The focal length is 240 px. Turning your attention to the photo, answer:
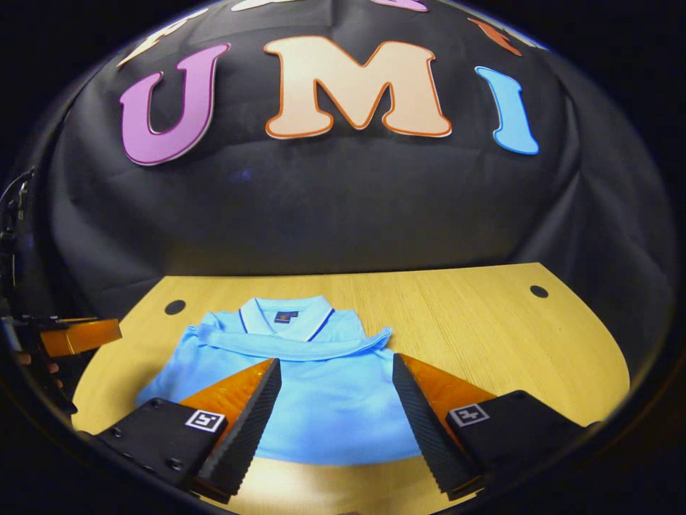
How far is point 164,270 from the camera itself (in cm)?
44.2

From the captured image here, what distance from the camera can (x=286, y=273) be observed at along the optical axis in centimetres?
49.0

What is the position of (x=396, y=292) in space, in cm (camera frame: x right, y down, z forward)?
(10.2, 7.4, 42.3)

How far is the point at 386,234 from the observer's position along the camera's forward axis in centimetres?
46.0

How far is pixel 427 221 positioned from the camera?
45.2 centimetres

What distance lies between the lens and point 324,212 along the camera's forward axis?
1.394ft

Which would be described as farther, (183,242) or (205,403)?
(183,242)

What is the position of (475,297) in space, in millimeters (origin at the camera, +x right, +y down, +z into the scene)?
(259, 87, 387)

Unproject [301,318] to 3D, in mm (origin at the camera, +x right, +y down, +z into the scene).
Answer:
(-70, 117, 368)

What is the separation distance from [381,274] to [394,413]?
1.083 ft

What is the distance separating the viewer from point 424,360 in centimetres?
27.1

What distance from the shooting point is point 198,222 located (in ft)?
1.309

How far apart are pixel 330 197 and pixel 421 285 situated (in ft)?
0.861

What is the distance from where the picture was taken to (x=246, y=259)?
460 mm

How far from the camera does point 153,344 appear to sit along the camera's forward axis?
0.865 feet

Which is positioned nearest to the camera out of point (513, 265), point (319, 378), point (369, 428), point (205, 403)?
point (205, 403)

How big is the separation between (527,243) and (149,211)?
978 millimetres

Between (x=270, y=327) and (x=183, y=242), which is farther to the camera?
(x=183, y=242)

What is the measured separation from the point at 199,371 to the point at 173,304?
213mm

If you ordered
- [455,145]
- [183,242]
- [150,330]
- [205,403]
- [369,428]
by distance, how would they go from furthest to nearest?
[183,242]
[455,145]
[150,330]
[369,428]
[205,403]

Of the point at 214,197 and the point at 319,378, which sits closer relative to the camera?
the point at 319,378

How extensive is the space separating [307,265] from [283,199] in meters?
0.164

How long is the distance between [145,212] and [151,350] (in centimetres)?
33.4
